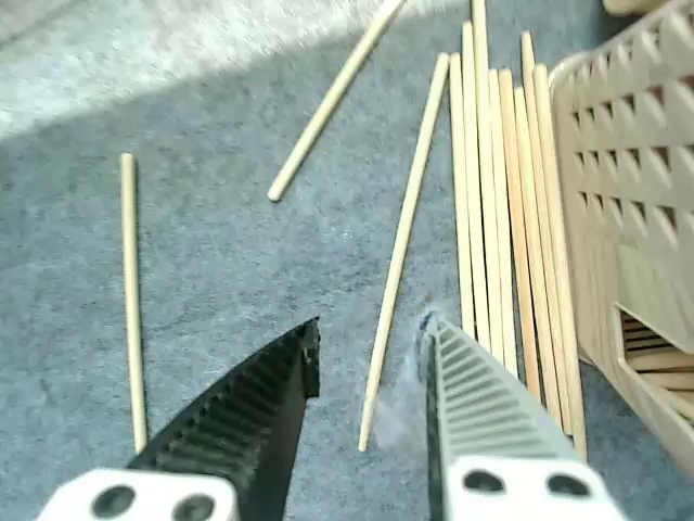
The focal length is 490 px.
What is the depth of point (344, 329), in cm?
23.1
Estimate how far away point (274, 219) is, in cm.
22.7
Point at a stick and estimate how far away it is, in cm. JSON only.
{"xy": [441, 64], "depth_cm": 20.9}
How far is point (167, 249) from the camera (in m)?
0.236
